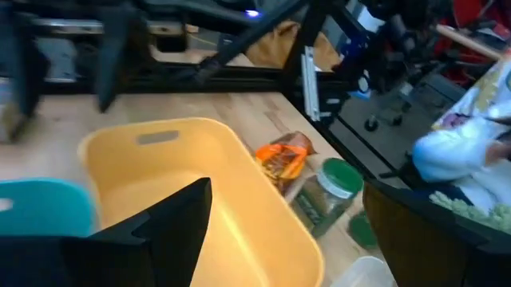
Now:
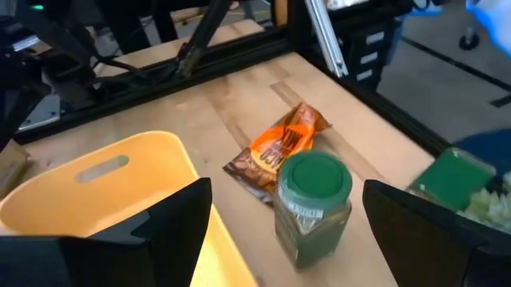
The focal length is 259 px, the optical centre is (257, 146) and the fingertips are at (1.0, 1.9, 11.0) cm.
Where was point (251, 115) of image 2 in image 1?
[250, 131]
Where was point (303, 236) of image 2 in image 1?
[325, 213]
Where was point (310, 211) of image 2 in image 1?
[342, 192]
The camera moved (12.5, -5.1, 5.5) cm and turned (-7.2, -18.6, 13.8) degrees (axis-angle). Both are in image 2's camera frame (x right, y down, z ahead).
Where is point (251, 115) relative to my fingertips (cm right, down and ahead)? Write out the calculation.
In image 1: (250, 131)
Lens distortion: small
Corrected for the turn = (250, 131) rotated by (7.2, 18.6, -13.8) degrees = (328, 88)
Shift in x = 328 - 251 = 77 px
Pixels from centre = 328 - 257 = 71 px
Depth = (focal length × move right - pixels from centre × move ahead) / shift = (259 × 12.5 - 71 × 5.5) / 77 = (3237.5 - 390.5) / 77 = 2847 / 77 = 37.0 cm
Right of the camera = (x - centre x) × depth / focal length = (251 - 257) × 37.0 / 259 = -0.9 cm
Down from the camera = (y - centre y) × depth / focal length = (115 - 146) × 37.0 / 259 = -4.4 cm
Offset = (right, down, depth) - fingertips = (-0.9, -4.4, 37.0) - (1.0, 1.9, 11.0) = (-1.9, -6.3, 26.0) cm
Is that point where the fingertips would close? no
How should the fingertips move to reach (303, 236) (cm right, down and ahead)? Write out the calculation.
In image 1: (325, 213)
Lens distortion: small
Corrected for the turn = (325, 213) rotated by (7.2, 18.6, -13.8) degrees = (437, 156)
Shift in x = 437 - 303 = 134 px
Pixels from centre = 437 - 257 = 180 px
Depth = (focal length × move right - pixels from centre × move ahead) / shift = (259 × 12.5 - 180 × 5.5) / 134 = (3237.5 - 990) / 134 = 2247.5 / 134 = 16.8 cm
Right of the camera = (x - centre x) × depth / focal length = (303 - 257) × 16.8 / 259 = 3.0 cm
Down from the camera = (y - centre y) × depth / focal length = (236 - 146) × 16.8 / 259 = 5.8 cm
Offset = (right, down, depth) - fingertips = (3.0, 5.8, 16.8) - (1.0, 1.9, 11.0) = (2.0, 3.9, 5.8) cm
Is that point where the fingertips would close? no
